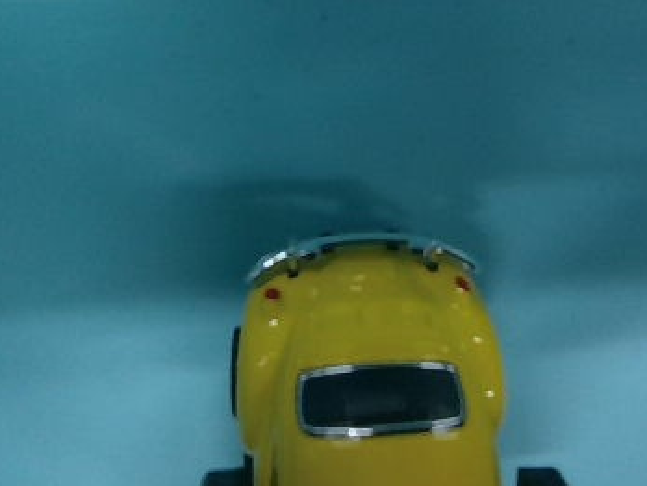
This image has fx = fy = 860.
point 101,396 camera depth - 17.0 cm.
distance from camera to point 275,38 - 16.1 cm.
point 32,95 z-depth - 16.1 cm.
point 514,167 z-depth - 16.5 cm.
point 156,110 depth estimate - 16.2 cm.
